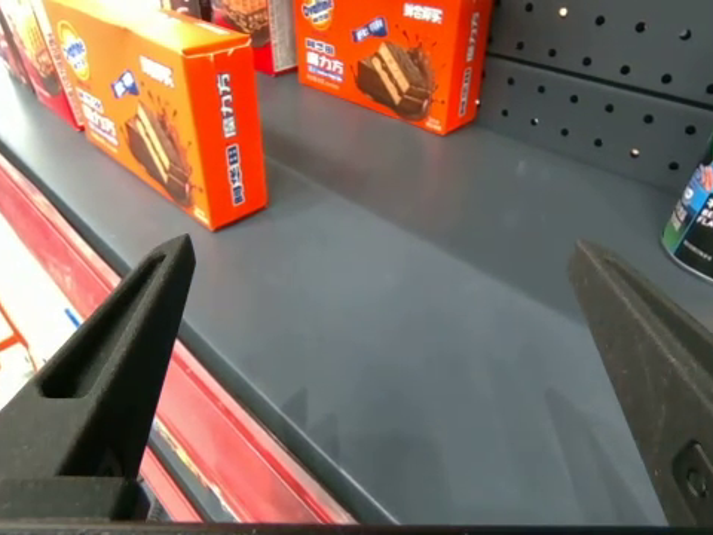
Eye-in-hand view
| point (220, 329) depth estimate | 8.5 inches |
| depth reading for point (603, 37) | 11.6 inches |
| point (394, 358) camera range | 8.0 inches |
